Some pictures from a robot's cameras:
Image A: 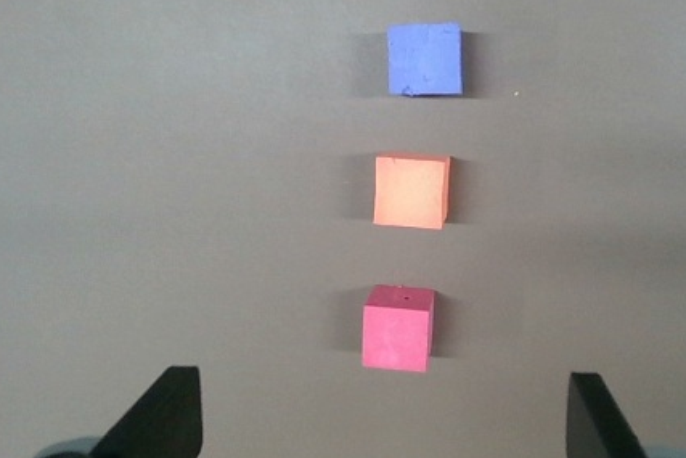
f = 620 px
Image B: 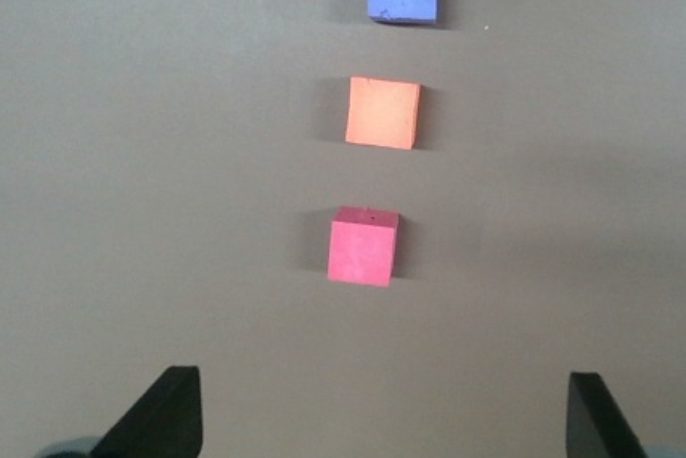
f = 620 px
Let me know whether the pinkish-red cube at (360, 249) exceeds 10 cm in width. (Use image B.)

Nope

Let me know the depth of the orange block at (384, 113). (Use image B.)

Roughly 57.8 cm from the viewpoint.

